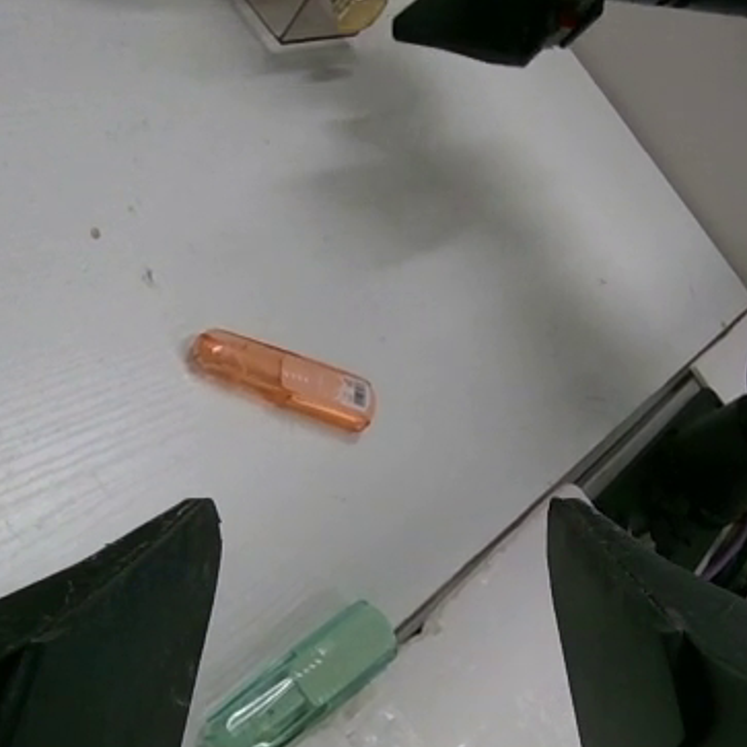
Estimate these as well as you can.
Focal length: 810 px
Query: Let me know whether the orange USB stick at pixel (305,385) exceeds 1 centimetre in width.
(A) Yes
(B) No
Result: A
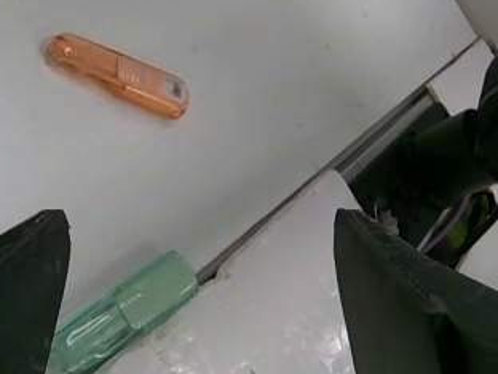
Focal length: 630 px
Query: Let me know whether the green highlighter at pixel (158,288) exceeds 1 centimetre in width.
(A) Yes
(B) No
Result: A
